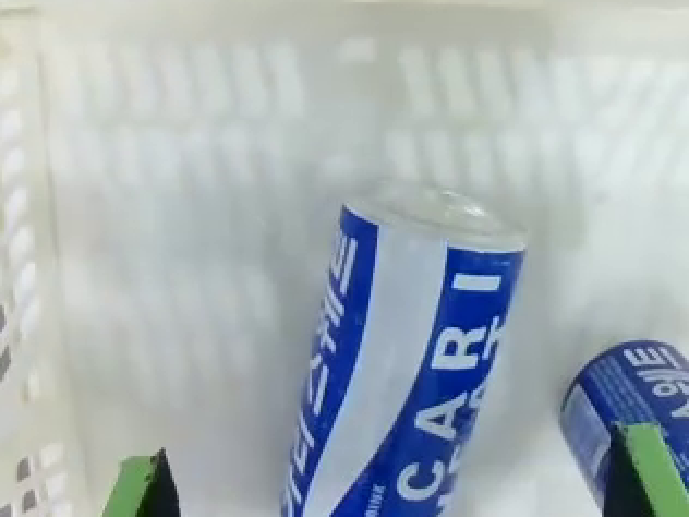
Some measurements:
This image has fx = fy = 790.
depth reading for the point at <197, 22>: 226 mm
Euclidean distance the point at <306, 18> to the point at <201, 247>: 78 mm
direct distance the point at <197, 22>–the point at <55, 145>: 60 mm
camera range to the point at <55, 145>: 237 mm
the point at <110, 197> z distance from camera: 242 mm
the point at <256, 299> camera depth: 252 mm
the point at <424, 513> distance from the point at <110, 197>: 136 mm
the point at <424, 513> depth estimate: 220 mm
